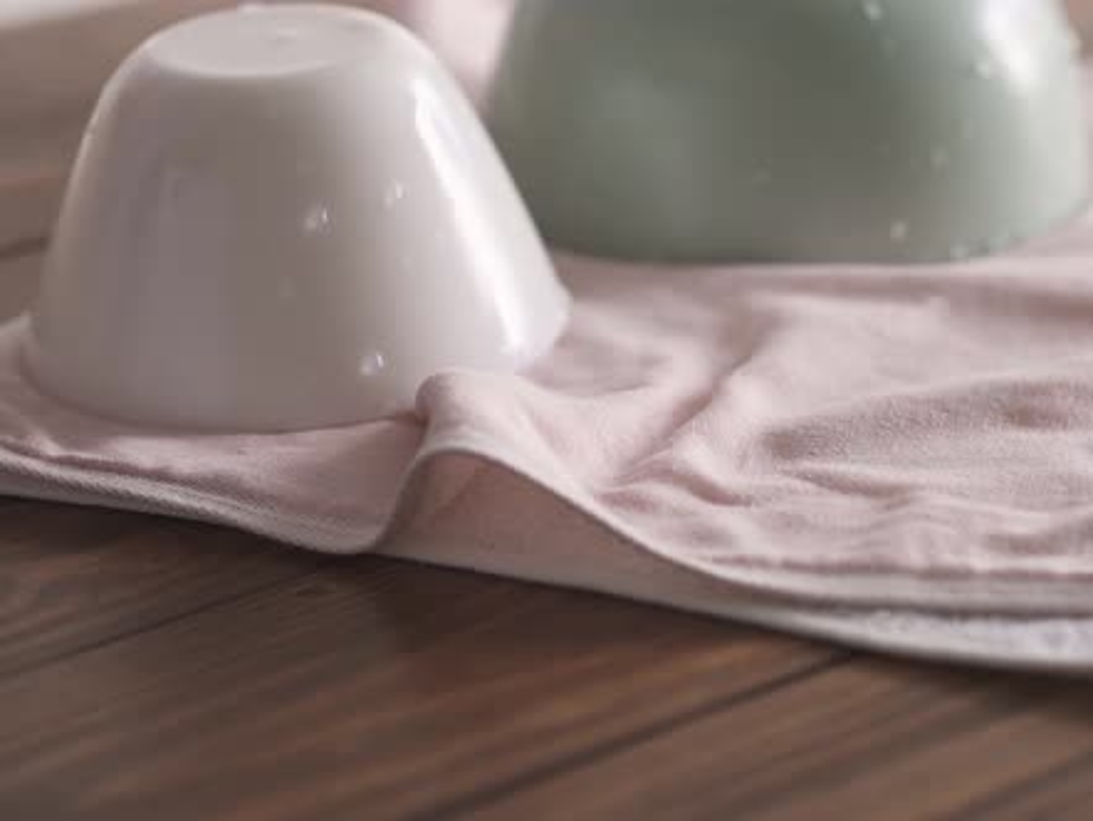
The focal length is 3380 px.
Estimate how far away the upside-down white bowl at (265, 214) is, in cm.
71.3
